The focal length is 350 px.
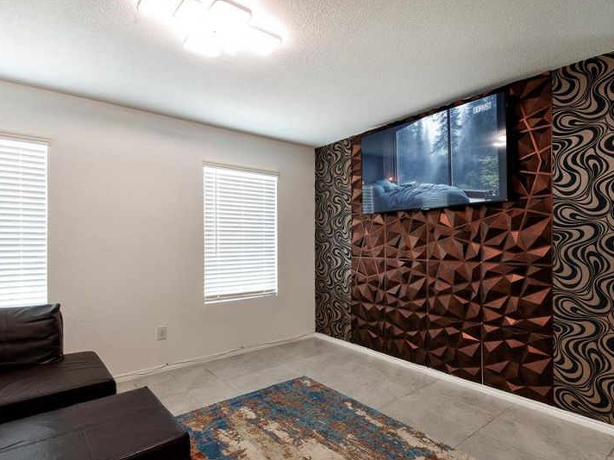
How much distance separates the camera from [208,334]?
12.5 ft

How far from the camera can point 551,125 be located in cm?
262

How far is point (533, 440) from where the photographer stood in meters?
2.23

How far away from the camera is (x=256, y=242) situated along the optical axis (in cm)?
427

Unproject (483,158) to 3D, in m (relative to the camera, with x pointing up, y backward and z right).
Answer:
(0.59, -2.90, 1.47)

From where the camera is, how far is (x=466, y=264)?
3102 millimetres

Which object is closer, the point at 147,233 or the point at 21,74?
the point at 21,74

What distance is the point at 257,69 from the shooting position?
2638 mm

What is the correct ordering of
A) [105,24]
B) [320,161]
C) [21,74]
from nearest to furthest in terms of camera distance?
[105,24]
[21,74]
[320,161]

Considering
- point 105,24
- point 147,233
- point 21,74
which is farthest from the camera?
point 147,233

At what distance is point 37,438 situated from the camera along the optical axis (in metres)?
1.53

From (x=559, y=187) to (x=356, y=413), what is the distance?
2.26m

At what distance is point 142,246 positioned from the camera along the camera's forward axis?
344 centimetres

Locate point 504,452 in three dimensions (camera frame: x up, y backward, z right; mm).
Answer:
(-1385, -2103, 1230)

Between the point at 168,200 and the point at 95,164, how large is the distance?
2.27 ft

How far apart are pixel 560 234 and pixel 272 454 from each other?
2512 millimetres

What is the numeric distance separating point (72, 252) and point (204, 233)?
1208mm

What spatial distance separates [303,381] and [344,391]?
1.35 feet

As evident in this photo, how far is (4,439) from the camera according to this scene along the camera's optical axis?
152 centimetres

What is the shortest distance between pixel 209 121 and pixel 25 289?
2261mm

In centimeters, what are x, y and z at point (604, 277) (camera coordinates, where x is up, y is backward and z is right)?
(-33, -233, 203)

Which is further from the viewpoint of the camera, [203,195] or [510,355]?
[203,195]

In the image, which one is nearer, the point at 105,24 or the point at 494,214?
the point at 105,24
